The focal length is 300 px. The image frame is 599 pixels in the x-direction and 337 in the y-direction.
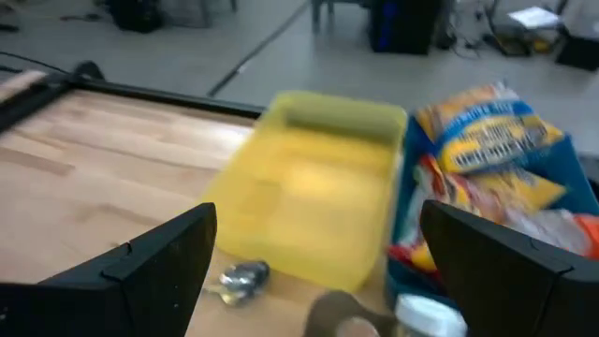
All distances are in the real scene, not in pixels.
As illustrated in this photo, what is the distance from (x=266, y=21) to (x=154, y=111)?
3.100 meters

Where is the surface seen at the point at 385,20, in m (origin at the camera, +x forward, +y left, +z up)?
(2.484, -0.714, 1.207)

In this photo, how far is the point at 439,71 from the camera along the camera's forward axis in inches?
93.54

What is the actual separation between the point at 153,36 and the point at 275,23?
1279mm

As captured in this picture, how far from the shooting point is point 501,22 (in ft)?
9.028

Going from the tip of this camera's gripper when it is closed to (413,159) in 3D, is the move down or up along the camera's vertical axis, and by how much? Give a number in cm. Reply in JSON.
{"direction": "up", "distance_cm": 2.8}

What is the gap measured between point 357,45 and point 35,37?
11.284 feet

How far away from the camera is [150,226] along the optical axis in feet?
1.244

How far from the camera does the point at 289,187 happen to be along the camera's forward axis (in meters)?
0.412

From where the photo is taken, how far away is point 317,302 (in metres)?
0.233

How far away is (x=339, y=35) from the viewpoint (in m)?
2.965

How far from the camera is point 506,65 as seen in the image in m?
2.384

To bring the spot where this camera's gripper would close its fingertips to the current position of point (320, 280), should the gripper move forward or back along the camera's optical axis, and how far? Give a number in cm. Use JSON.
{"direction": "forward", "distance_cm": 19.4}

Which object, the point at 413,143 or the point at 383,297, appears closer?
the point at 383,297

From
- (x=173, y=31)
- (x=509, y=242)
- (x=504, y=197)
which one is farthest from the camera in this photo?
(x=173, y=31)

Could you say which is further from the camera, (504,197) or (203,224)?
(504,197)

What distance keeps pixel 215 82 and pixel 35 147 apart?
2.014 m

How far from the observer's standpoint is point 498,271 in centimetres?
7.7

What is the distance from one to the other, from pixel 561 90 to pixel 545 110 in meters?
0.323

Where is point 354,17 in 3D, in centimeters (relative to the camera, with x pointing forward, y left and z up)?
(327.4, -60.7, 162.0)

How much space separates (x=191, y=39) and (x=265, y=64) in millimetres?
984

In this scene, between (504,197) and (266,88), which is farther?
(266,88)

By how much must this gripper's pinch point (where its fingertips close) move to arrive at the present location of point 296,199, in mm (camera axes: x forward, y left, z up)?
(288, 13, -23)

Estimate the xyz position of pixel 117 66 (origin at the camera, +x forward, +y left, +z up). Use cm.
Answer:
(269.2, 160.6, 89.5)

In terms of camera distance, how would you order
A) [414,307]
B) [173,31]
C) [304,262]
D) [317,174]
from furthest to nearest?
[173,31]
[317,174]
[304,262]
[414,307]

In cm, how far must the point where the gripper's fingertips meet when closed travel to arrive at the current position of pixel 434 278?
19.5

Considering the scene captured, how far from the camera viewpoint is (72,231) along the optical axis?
0.380 m
